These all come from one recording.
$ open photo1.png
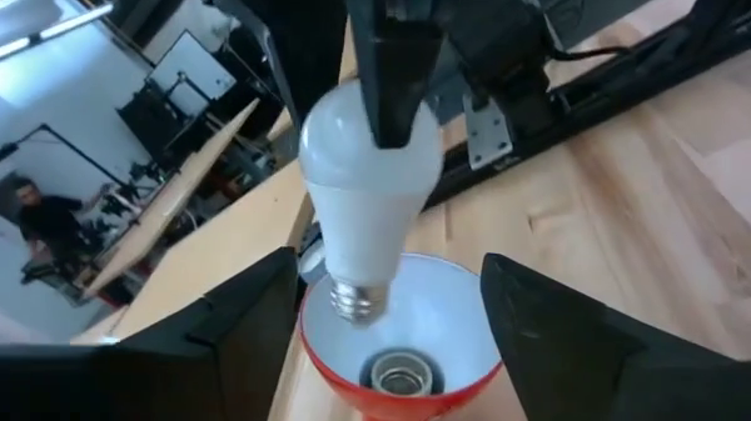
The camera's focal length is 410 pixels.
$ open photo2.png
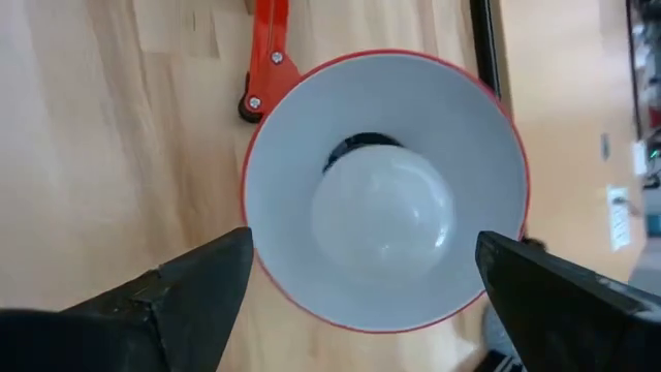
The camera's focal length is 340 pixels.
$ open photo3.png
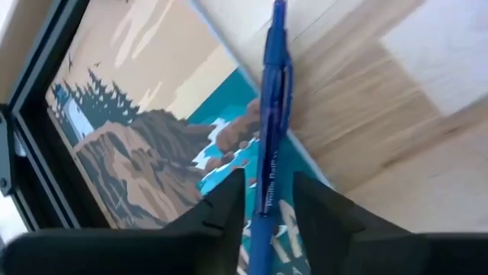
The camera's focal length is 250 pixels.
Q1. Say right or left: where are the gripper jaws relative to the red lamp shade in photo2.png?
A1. Right

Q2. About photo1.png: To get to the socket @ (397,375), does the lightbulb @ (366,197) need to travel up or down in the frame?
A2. Down

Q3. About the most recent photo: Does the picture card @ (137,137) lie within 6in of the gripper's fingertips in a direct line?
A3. Yes

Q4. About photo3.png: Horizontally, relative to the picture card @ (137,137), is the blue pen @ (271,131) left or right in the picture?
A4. Right

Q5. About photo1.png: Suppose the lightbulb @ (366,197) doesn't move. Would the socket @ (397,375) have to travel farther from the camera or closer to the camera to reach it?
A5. Closer

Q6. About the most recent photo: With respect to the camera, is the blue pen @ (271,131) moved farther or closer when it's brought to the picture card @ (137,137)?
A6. Farther

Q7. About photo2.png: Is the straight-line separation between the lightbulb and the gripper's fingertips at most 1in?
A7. No

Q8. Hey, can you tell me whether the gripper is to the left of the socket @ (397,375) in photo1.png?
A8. Yes

